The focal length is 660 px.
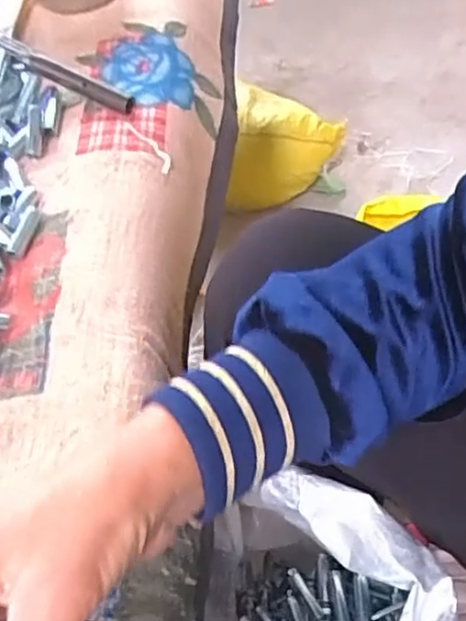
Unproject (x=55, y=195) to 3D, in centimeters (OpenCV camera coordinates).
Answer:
(-13.3, -8.2, 52.7)

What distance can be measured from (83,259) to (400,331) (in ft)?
0.82

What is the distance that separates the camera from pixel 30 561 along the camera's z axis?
0.22 m

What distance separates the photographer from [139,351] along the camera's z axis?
0.42 m

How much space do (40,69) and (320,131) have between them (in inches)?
29.01

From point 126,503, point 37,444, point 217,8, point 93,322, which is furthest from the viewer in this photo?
point 217,8

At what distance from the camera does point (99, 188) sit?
523 millimetres

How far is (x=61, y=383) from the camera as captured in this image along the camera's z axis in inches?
15.77

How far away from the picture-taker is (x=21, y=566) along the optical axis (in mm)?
218

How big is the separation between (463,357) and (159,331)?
0.21 meters

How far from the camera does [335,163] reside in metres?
1.39

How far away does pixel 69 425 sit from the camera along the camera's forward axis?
0.38m

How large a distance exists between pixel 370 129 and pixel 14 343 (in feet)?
3.90

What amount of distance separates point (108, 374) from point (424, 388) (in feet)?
0.61

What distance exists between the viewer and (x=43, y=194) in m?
0.53

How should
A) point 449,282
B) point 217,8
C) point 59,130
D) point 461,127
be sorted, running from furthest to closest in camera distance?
point 461,127, point 217,8, point 59,130, point 449,282

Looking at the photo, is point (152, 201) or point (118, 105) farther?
point (118, 105)

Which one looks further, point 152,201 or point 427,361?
point 152,201

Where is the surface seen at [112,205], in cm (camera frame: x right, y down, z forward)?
(-8.8, -7.2, 50.8)

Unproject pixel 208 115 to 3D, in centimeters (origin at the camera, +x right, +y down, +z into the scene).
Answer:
(-2.1, -17.6, 65.5)

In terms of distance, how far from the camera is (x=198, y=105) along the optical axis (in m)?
0.65

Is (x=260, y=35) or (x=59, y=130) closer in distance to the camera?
(x=59, y=130)

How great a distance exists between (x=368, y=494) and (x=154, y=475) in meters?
0.23
